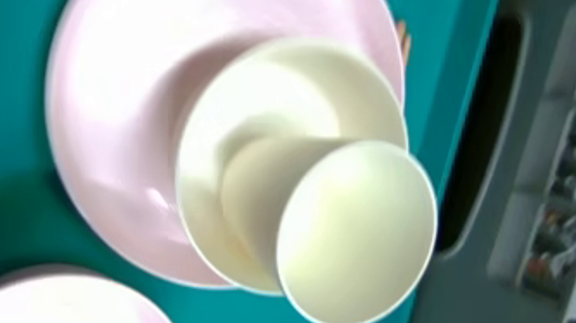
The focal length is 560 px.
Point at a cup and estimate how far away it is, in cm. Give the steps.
Location: (358, 234)
Opposite edges: (230, 227), (433, 239)
Apparent size = √((433 − 230)² + (239 − 227)²) = 203 px
Real size ≈ 8.9 cm
Distance = focal length × real size / apparent size = 560 × 8.9 / 203 = 24.6 cm
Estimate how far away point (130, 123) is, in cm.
27.0
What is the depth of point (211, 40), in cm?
27.9
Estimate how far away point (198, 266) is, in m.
0.283
